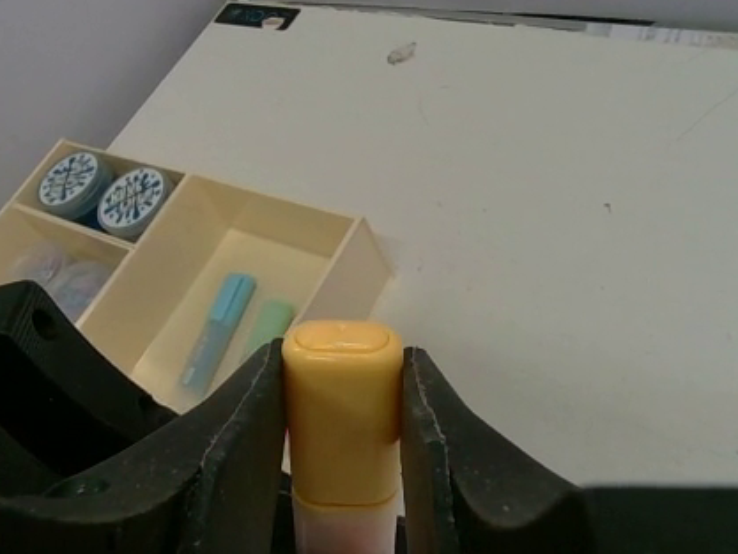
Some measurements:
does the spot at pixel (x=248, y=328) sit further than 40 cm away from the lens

yes

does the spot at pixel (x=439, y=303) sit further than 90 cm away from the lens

no

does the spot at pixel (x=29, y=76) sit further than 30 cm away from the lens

yes

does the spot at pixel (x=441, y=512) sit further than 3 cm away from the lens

yes

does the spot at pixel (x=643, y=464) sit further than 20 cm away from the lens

yes

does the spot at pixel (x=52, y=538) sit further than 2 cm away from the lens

yes

